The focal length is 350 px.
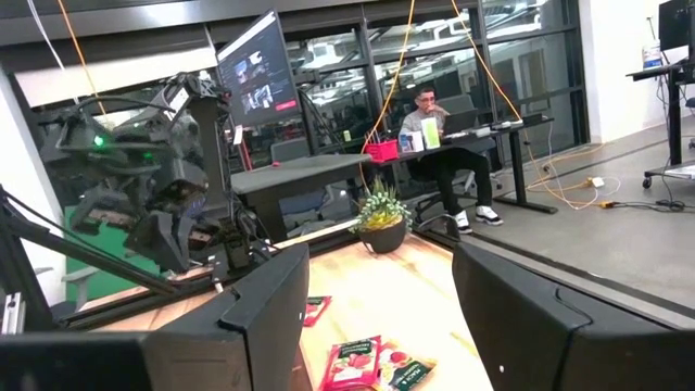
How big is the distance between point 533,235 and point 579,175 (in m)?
1.60

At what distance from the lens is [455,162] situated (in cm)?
310.0

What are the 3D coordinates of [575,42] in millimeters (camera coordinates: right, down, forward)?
(2969, -2061, 4681)

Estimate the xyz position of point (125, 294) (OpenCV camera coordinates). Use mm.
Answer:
(-501, 216, 764)

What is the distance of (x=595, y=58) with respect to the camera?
14.790ft

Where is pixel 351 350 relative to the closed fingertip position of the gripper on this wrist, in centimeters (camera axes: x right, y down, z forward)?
(-1.4, 16.5, 31.0)

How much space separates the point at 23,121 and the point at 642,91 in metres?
7.17

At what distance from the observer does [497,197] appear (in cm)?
363.5

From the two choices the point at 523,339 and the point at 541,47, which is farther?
the point at 541,47

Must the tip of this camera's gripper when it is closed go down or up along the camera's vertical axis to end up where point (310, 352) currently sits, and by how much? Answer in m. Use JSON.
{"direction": "down", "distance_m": 0.180}

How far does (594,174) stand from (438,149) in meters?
2.24

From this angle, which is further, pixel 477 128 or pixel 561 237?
pixel 477 128

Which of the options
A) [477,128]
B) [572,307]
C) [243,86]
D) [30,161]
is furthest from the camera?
[30,161]

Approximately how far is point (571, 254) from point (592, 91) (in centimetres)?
346.8

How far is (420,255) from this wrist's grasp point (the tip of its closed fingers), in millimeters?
569

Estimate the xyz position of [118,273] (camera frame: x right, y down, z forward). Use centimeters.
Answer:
(-44.7, 14.6, 66.2)

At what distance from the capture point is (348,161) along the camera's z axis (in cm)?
121.2

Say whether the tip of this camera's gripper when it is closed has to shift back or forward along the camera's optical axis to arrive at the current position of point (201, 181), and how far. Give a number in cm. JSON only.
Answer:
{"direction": "forward", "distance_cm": 35.8}

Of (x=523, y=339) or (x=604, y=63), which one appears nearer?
(x=523, y=339)

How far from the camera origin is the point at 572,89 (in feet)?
15.63

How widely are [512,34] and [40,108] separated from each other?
5277 mm

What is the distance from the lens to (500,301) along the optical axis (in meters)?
0.08

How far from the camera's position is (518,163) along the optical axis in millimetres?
3197

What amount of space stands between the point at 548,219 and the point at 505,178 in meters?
1.26

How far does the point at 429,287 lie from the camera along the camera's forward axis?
0.54 metres

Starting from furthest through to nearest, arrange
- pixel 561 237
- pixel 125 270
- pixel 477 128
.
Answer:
pixel 477 128, pixel 561 237, pixel 125 270

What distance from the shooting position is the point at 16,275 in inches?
24.03
